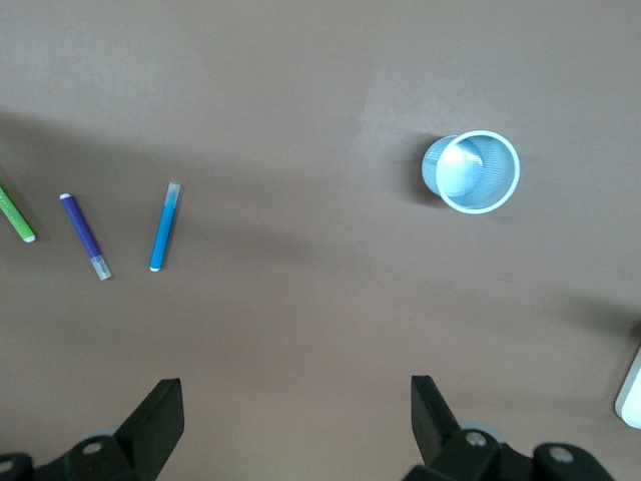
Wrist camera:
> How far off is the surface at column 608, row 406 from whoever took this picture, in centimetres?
About 57.1 cm.
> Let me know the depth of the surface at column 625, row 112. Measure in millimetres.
About 482 mm.
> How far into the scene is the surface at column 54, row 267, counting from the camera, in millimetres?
About 575 mm.
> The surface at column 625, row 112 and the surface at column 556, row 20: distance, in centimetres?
About 14.5 cm.
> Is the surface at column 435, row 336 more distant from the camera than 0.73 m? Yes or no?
No.
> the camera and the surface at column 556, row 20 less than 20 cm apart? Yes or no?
No.
